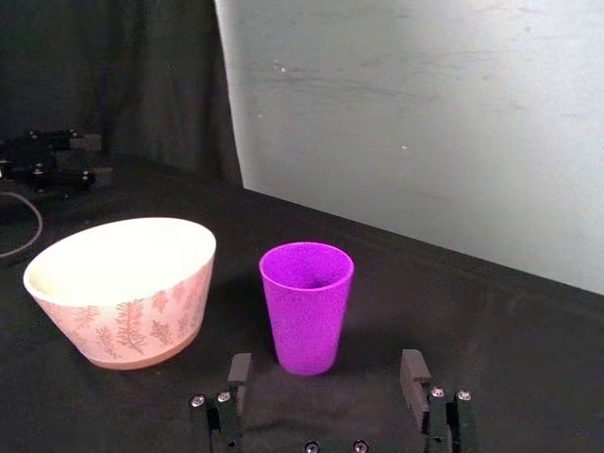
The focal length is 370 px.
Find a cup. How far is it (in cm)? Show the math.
Pixel: (307, 276)
Edges: (306, 243), (306, 375)
Size in pixels = 375 - 243 = 132 px
Actual size ~ 9.8 cm
Depth = focal length * actual size / size in pixels = 370 * 9.8 / 132 = 27.5 cm
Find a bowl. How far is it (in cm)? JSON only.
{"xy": [123, 287], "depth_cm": 33.6}
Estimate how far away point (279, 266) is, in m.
0.281
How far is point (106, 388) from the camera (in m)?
0.264
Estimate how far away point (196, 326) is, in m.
0.294
